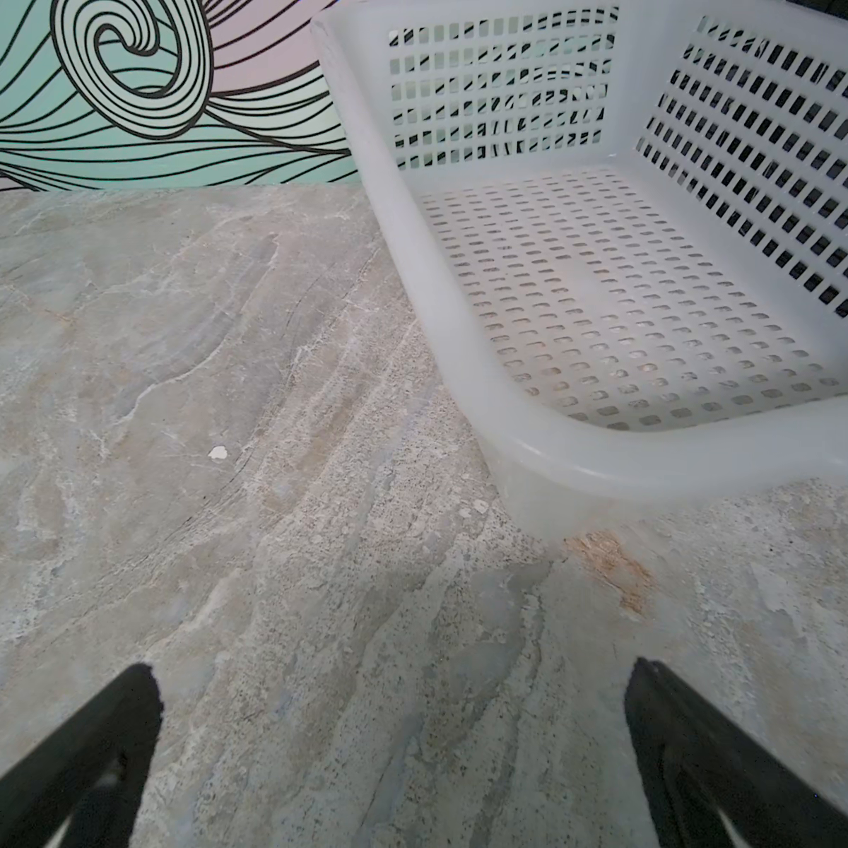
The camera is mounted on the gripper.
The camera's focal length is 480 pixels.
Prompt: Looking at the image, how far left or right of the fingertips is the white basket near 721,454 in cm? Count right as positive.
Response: +6.9

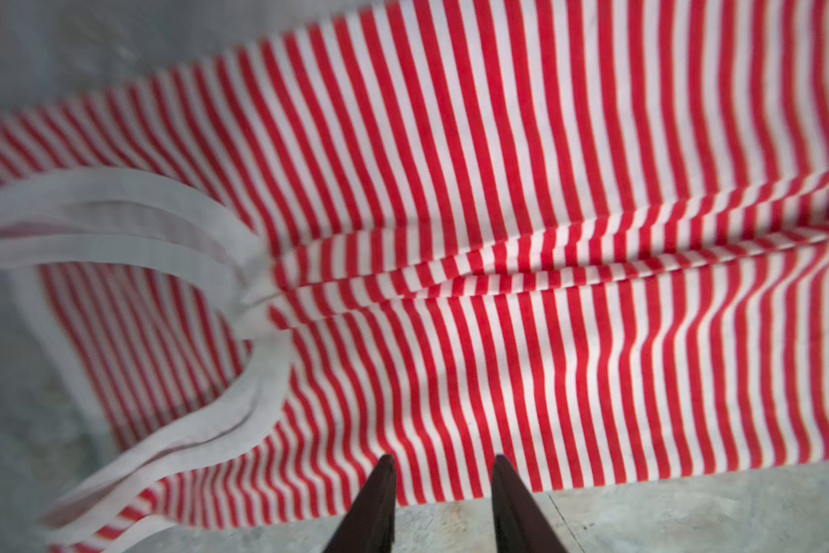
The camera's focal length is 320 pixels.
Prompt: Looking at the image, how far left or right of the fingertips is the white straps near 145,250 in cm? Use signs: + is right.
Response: -14.4

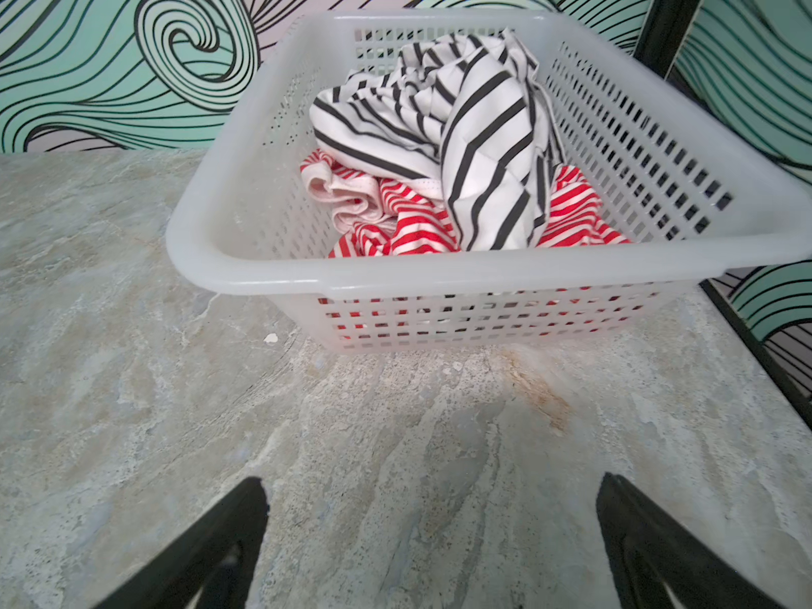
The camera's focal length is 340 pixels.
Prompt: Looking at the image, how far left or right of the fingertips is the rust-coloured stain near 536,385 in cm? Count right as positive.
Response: +6.9

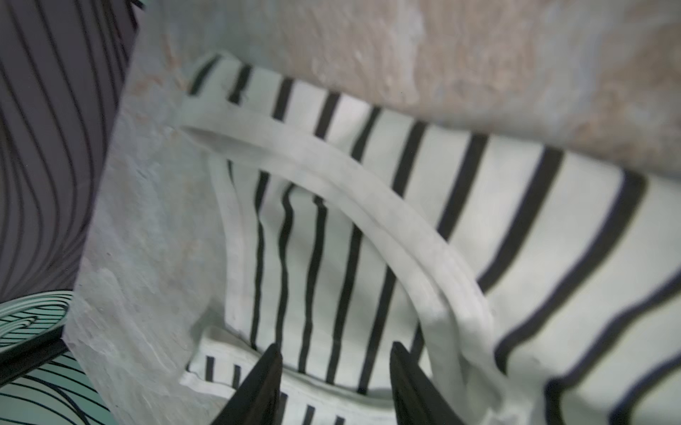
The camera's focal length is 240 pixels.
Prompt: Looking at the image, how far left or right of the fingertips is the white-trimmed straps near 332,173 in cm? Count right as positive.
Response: -0.2

